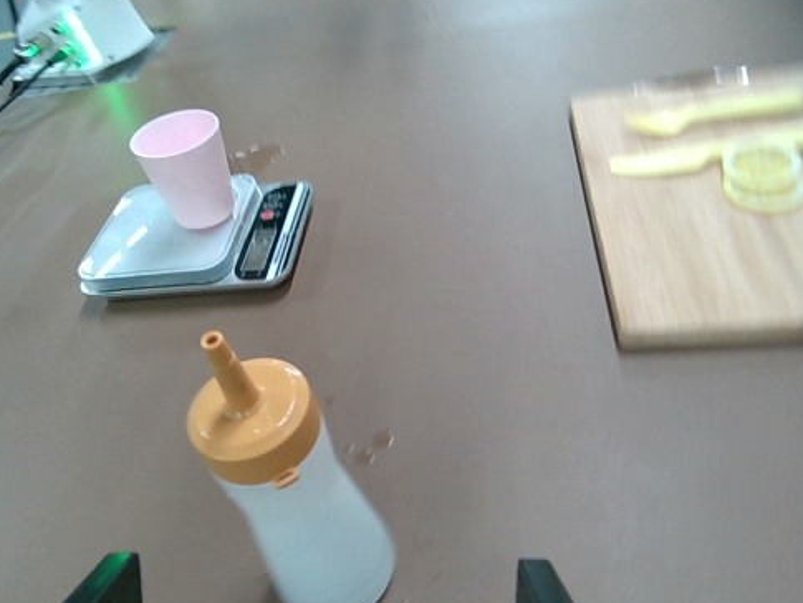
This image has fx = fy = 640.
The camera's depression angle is 43 deg.
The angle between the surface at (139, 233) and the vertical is 89 deg.
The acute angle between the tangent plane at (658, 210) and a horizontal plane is 1 deg.
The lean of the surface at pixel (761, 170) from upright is 86 deg.
